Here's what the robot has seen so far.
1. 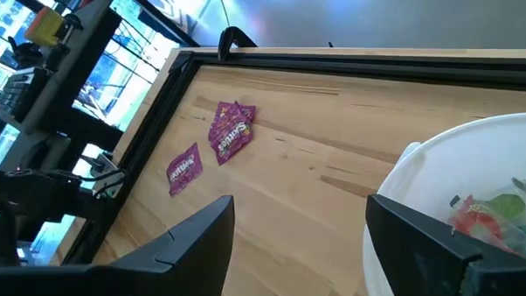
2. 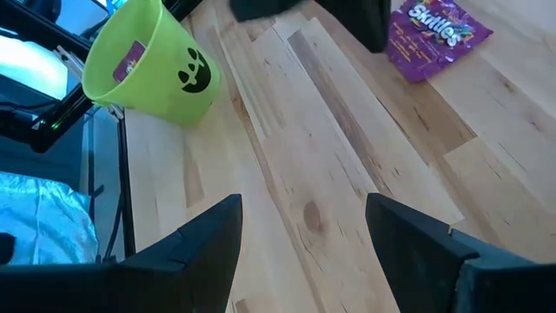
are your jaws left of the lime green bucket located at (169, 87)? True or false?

false

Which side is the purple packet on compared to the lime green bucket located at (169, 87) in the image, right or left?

right

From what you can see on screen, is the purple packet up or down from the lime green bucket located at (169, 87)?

up

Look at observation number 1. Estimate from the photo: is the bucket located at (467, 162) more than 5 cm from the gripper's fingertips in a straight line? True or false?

true

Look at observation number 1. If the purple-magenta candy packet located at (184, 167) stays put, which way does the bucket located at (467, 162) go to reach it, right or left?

left

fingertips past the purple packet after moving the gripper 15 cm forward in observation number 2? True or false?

false

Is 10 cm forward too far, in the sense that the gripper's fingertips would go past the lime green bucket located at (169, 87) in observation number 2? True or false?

false

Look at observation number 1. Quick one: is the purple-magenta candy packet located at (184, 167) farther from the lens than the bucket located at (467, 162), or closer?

farther

